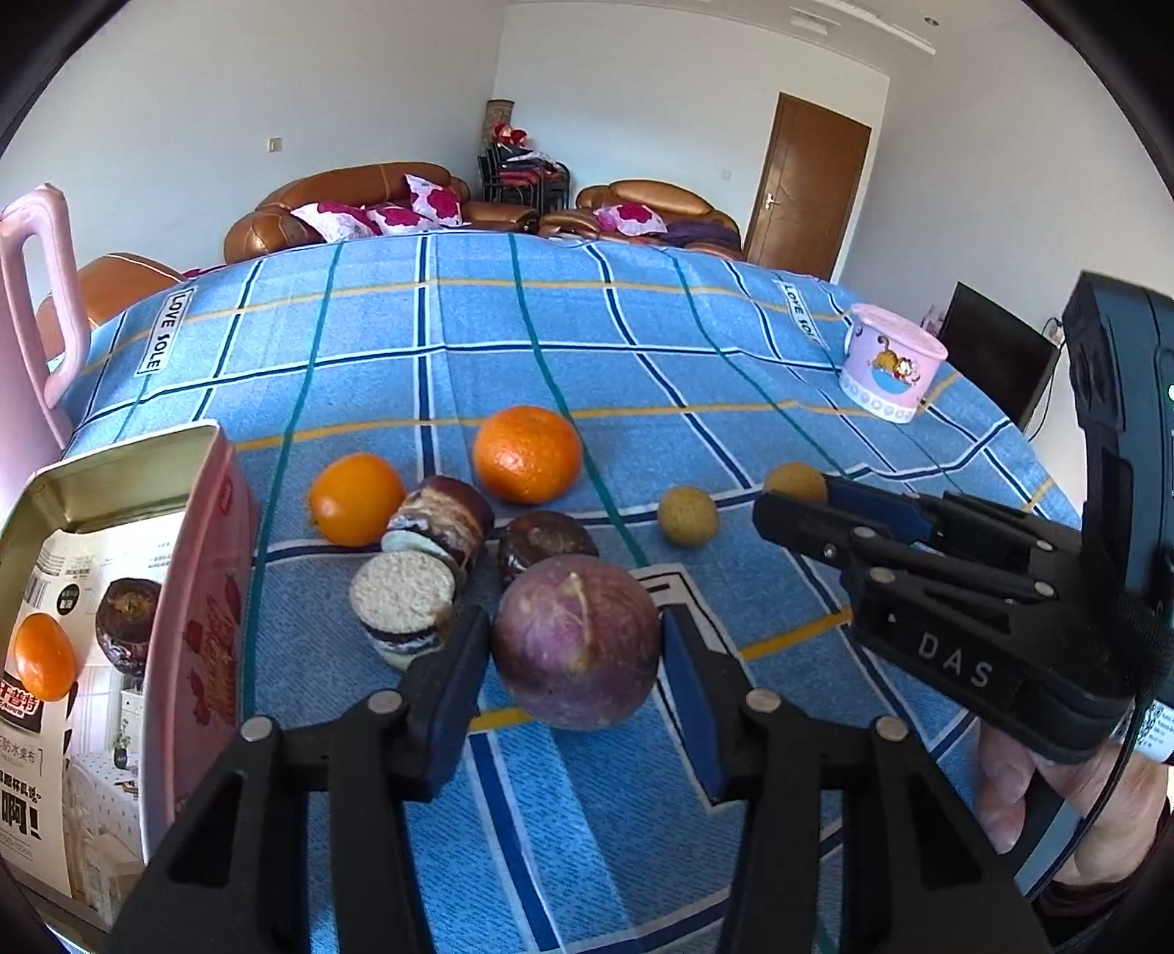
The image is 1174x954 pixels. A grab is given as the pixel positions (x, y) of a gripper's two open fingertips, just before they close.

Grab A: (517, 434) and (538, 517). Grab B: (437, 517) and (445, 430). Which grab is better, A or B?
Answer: A

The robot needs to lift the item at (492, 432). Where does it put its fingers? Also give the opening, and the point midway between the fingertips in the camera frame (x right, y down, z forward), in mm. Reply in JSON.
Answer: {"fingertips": [[462, 438], [607, 497]], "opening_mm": 75, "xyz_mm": [-20, -16, 199]}

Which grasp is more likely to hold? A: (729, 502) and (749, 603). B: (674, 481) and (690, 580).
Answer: B

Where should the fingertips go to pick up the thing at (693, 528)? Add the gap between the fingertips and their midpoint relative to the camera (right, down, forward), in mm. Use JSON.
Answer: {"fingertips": [[631, 503], [733, 549]], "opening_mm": 49, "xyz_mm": [47, 10, 189]}

